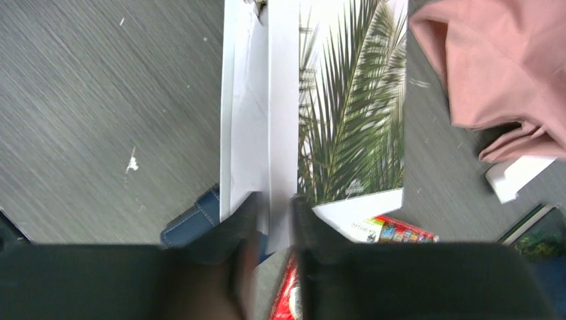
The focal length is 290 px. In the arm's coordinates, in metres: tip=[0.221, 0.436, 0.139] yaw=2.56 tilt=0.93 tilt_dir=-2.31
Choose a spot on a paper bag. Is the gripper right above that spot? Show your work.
Paper bag: at (347, 113)
Going straight down, the gripper lands at: (273, 198)
Gap right in the picture ≈ 0.055 m
Gap up in the picture ≈ 0.053 m
Picture right, in the arm's axes = (cos(yaw), sin(yaw)) = (cos(2.56), sin(2.56)) = (-0.836, 0.549)
Picture up, in the arm's axes = (-sin(yaw), cos(yaw)) = (-0.549, -0.836)
Move = gap right * picture right + gap up * picture up = 0.055 * (-0.836, 0.549) + 0.053 * (-0.549, -0.836) = (-0.075, -0.014) m
Goal = tip + move = (0.221, 0.436) + (-0.075, -0.014) = (0.146, 0.422) m
Distance to move = sqrt((-0.075)^2 + (-0.014)^2) = 0.076 m
Lined up (within 0.02 m)? 0.076 >= 0.02, so no
